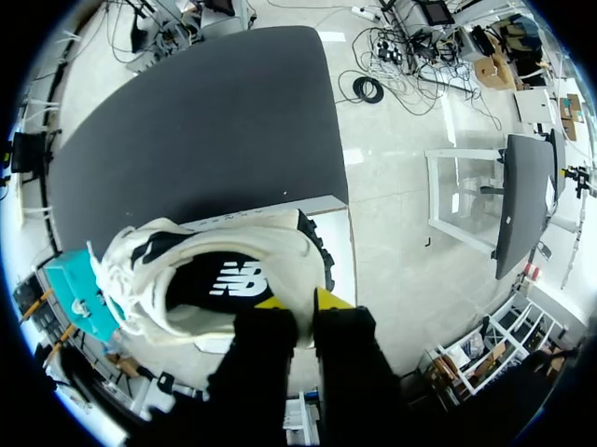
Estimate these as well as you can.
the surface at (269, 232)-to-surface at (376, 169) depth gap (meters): 1.021
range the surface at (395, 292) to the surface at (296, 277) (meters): 1.648
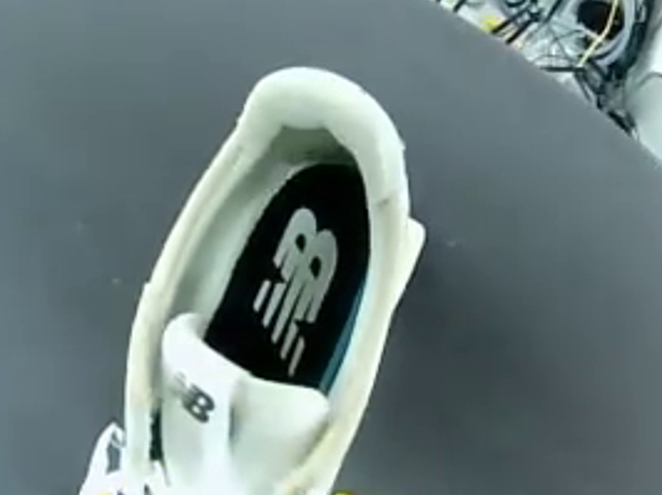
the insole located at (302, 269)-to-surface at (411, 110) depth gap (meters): 0.071
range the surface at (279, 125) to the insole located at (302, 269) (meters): 0.059
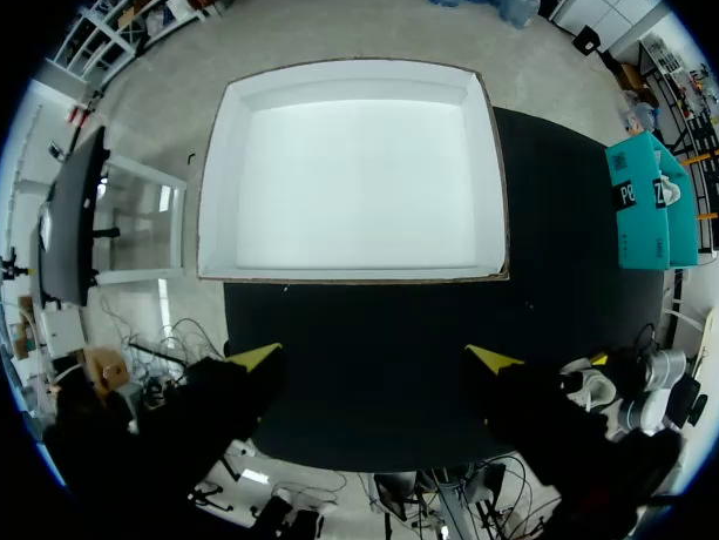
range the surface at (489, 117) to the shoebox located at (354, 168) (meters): 0.209
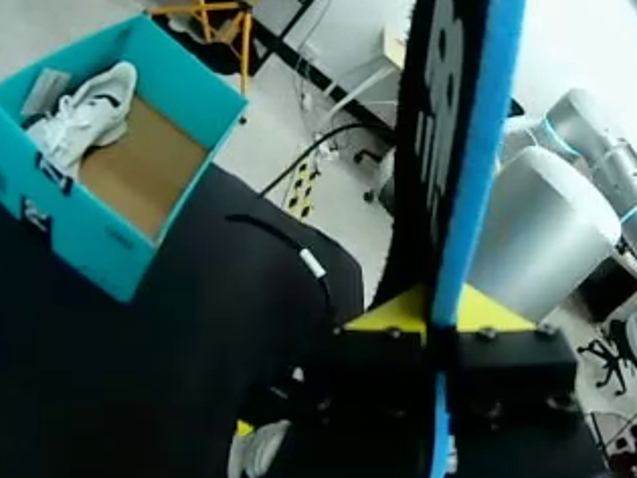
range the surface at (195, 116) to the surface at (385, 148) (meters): 2.821
